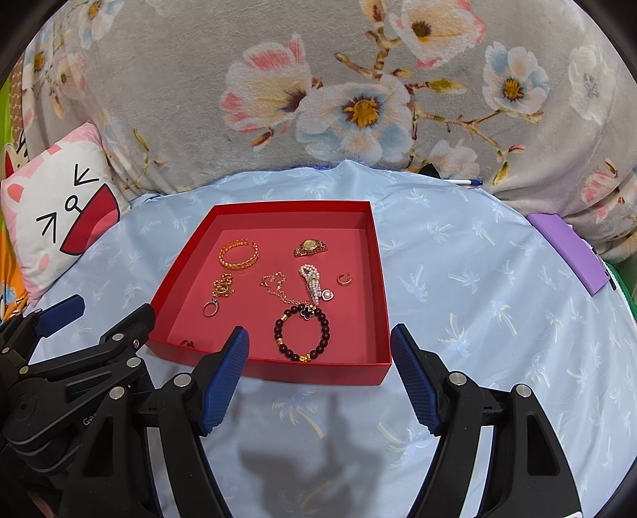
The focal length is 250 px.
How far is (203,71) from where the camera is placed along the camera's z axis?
0.30 meters

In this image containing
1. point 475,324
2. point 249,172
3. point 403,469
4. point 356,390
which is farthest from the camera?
point 249,172

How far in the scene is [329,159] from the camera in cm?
46.8

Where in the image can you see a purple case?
(569, 251)

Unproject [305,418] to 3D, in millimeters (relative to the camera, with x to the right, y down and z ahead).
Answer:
(-13, 130, 184)

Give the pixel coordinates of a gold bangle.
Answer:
(239, 255)

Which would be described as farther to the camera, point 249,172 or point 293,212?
point 249,172

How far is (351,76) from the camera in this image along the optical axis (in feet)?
1.04

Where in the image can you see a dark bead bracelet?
[301, 333]

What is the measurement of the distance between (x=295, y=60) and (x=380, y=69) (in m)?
0.14

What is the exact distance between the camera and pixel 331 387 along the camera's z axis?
0.676 ft

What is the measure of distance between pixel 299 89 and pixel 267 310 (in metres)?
0.36

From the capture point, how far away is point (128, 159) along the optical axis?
0.43 m

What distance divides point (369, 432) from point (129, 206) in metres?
0.67

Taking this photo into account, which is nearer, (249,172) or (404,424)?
(404,424)

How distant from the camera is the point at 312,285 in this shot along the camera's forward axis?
0.27 meters

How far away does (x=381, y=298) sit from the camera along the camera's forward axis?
0.755 ft

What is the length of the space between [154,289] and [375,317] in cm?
30.3

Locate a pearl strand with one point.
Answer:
[313, 281]

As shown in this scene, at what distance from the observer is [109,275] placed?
322 millimetres

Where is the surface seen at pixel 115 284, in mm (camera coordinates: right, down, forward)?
(-341, 27, 307)

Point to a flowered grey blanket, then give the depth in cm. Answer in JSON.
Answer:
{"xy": [319, 79], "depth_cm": 32.9}

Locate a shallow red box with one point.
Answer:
[382, 279]
